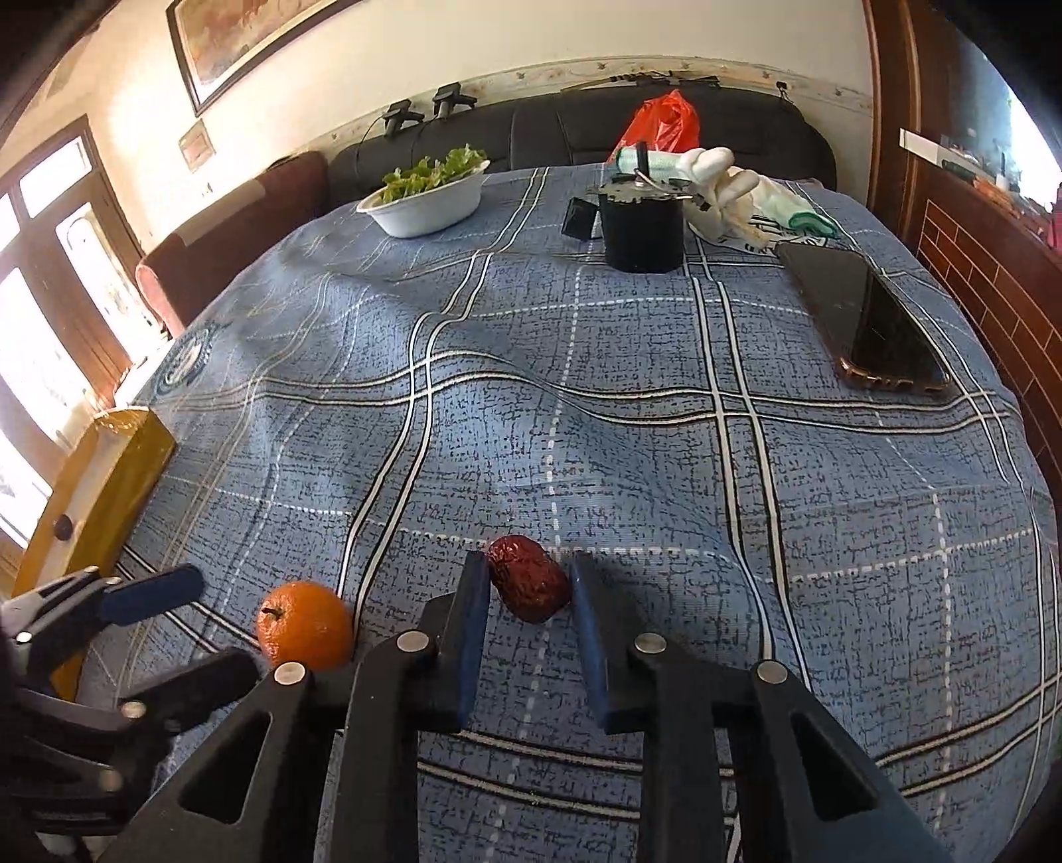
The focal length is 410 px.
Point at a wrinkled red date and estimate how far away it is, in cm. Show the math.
Pixel: (532, 585)
Edge pixels: (501, 597), (549, 557)
Span in the image = √((549 - 501)² + (597 - 557)²) = 62 px
Actual span ≈ 1.9 cm
Distance = focal length · actual span / span in the image = 410 · 1.9 / 62 = 12.6 cm
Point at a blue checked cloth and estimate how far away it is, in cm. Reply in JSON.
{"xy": [378, 405], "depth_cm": 21.1}
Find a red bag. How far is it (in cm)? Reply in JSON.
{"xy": [665, 121], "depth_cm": 58.3}
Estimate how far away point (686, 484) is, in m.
0.142
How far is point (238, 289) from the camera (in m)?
0.444
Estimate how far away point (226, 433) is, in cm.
23.6
